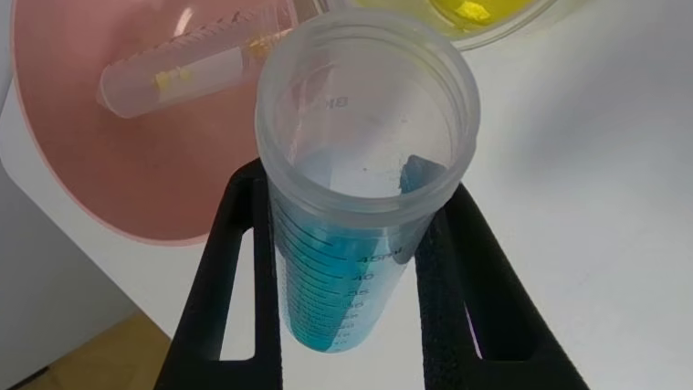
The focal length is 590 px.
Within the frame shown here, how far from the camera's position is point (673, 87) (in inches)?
9.19

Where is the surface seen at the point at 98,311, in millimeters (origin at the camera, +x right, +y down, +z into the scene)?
(-338, 159, 770)

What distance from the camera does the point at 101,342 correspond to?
151.1 centimetres

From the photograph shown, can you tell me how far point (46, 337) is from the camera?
2.228ft

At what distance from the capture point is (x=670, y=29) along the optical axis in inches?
9.02

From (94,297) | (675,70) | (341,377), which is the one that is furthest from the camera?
(94,297)

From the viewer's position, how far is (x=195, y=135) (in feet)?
0.977

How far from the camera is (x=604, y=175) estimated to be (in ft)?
0.819

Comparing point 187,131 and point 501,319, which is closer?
point 501,319

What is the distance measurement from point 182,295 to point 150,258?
31 mm

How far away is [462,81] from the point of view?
0.312ft

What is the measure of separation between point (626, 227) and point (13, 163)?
36.8 cm

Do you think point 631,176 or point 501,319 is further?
point 631,176

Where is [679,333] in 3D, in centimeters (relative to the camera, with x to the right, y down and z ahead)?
(13.6, 5.7, 25.3)

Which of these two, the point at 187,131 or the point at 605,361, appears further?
the point at 187,131

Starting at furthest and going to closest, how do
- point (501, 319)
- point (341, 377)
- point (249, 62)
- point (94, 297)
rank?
point (94, 297) → point (341, 377) → point (249, 62) → point (501, 319)

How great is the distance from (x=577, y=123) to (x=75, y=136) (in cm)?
22.5

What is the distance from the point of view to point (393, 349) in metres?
0.307

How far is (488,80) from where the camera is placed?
0.258m

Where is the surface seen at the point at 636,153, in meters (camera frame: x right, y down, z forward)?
(0.114, -0.016, 0.243)

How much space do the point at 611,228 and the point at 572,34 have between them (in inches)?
3.18

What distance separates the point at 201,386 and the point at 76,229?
0.340m

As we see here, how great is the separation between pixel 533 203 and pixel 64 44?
22.7 centimetres
